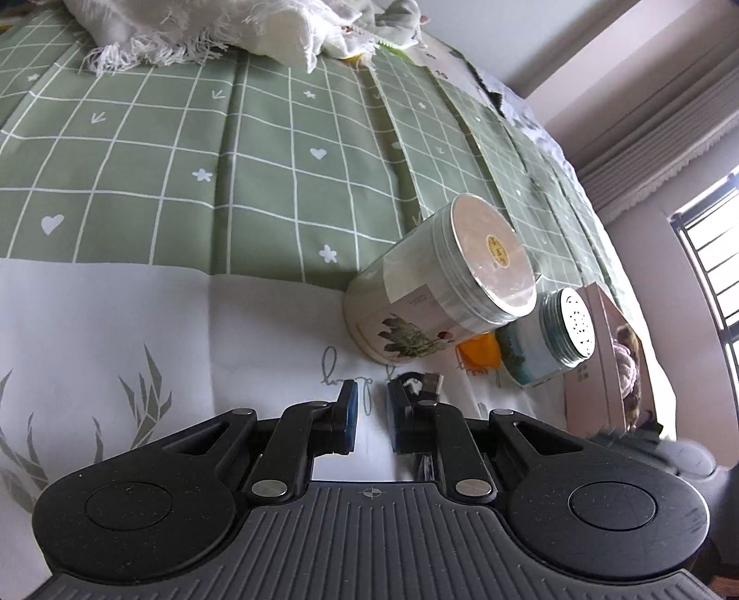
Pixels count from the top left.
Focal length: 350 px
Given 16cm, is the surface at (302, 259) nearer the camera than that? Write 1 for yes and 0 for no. 0
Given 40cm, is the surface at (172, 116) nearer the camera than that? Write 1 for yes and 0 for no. 1
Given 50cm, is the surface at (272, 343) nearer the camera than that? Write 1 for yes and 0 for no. 1
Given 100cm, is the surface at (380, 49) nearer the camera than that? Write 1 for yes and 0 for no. 1
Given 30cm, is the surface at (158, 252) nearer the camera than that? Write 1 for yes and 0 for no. 1
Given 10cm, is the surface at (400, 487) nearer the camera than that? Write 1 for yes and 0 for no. 1
